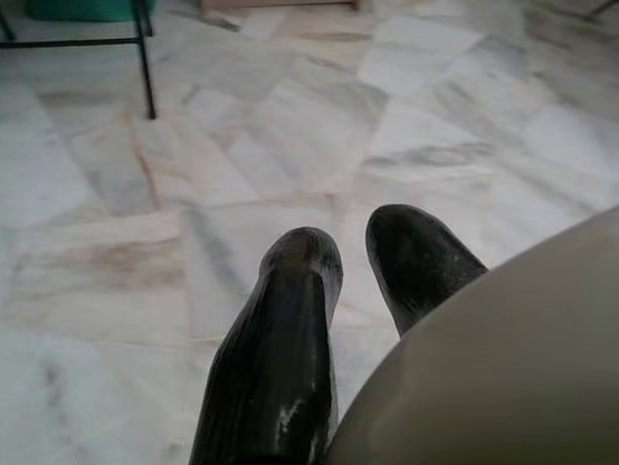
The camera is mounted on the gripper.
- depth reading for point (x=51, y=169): 37.7 inches
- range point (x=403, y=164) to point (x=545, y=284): 42.4 inches
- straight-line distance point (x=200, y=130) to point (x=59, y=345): 23.0 inches
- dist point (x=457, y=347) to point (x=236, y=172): 38.8 inches
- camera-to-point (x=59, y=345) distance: 29.6 inches
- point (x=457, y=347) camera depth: 2.5 inches
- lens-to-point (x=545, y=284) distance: 2.3 inches
